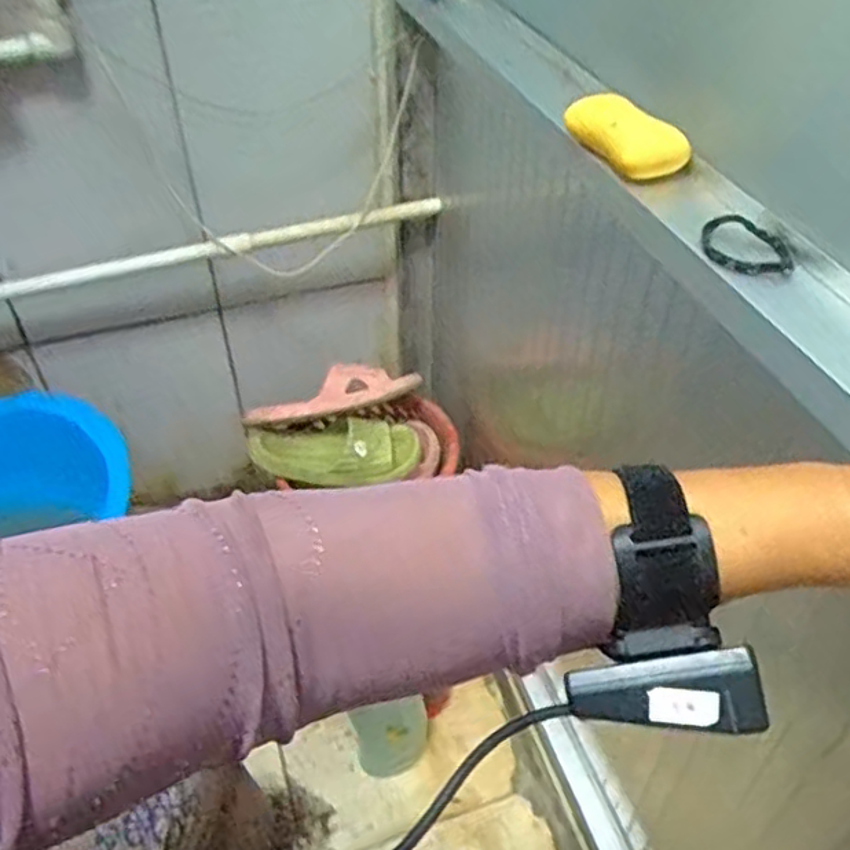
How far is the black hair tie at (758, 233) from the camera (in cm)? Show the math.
Edge pixels: (702, 227), (793, 271)
True size ≈ 5.6 cm
Size in the image = sqrt((793 - 702)^2 + (271 - 227)^2) = 101 px
Focal length ≈ 810 px
Depth = focal length * true size / size in the image = 810 * 5.6 / 101 = 44.9 cm
